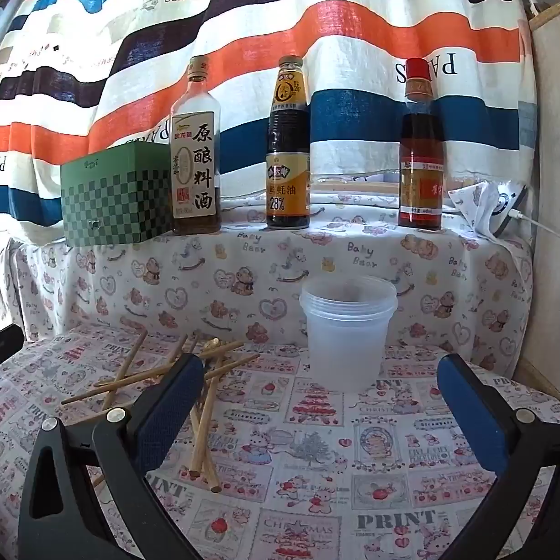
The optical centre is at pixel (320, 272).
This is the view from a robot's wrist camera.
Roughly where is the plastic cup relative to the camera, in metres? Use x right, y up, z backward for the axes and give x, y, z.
(0.025, -0.034, -0.242)
